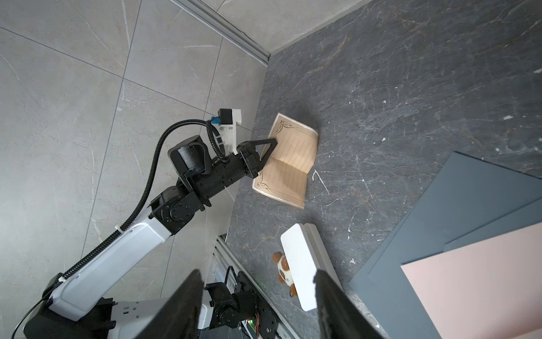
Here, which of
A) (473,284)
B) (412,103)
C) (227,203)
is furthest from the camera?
(227,203)

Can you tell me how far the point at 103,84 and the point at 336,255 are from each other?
0.720 m

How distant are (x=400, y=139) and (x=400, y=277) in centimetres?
20.7

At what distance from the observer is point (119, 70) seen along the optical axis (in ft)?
1.790

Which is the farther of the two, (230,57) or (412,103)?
(230,57)

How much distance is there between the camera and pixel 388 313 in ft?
0.962

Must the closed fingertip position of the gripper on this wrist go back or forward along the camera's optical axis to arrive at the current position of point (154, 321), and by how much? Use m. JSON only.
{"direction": "back", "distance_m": 0.028}

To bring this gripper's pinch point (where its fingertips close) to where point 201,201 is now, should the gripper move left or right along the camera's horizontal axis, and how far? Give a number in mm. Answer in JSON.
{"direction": "left", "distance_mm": 118}

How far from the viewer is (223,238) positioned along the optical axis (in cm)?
78.0

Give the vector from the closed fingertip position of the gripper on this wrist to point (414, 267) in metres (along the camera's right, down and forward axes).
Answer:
(0.224, 0.082, 0.181)

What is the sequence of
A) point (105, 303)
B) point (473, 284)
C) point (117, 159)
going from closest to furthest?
point (473, 284)
point (105, 303)
point (117, 159)

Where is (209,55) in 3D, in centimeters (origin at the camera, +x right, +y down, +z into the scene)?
(-18.4, -37.9, 67.2)

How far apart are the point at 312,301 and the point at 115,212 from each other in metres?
0.607

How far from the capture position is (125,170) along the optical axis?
23.10 inches

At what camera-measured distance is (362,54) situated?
1.355 feet

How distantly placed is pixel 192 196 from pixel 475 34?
0.499 metres

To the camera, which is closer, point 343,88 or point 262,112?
point 343,88

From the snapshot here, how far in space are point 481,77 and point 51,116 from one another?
0.870 m

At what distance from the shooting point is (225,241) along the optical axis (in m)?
0.761

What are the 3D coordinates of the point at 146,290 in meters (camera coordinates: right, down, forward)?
(-0.404, 0.394, 0.666)

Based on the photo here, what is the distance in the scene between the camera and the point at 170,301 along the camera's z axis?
7.6cm

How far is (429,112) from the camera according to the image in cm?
30.0

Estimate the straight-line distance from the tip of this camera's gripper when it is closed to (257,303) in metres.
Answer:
0.508

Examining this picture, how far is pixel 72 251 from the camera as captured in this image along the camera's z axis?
0.544 meters

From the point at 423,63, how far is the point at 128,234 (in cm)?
56.5

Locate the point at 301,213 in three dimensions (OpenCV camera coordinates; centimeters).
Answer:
(9.9, 10.0, 46.8)

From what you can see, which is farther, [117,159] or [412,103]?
[117,159]
